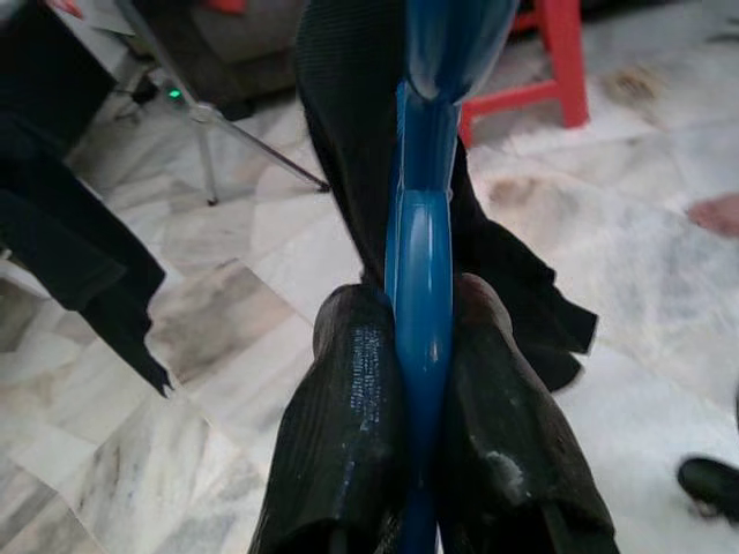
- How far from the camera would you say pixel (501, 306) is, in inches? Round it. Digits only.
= 3
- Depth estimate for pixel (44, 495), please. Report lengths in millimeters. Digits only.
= 1004
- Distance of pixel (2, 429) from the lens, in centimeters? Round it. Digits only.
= 115
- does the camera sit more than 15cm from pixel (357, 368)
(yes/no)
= no
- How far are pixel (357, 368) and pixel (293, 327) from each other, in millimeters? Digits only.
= 979
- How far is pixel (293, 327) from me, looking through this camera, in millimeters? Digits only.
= 1023
